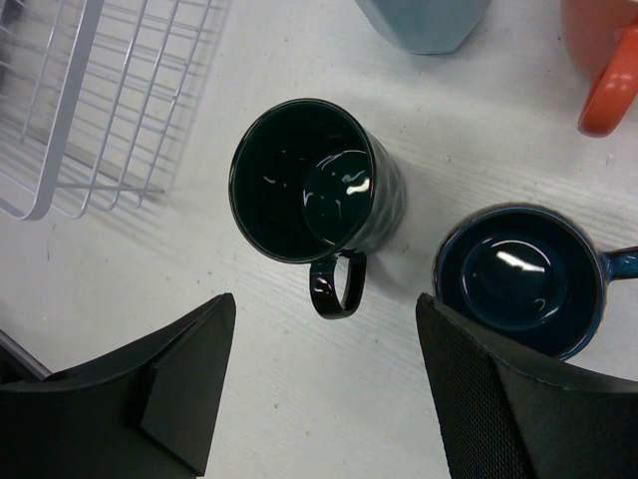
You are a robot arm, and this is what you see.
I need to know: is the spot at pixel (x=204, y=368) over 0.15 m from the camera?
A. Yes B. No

B.

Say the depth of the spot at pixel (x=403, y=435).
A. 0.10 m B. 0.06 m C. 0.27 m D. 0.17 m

C.

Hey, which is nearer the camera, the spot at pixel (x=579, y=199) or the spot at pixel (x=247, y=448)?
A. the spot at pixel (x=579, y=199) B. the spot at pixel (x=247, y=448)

A.

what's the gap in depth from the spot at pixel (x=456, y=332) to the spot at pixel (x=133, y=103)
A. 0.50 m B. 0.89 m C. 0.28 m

C.

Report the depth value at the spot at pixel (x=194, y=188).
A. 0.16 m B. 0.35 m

B.

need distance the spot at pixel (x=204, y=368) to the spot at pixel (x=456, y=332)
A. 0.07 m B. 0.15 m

A.

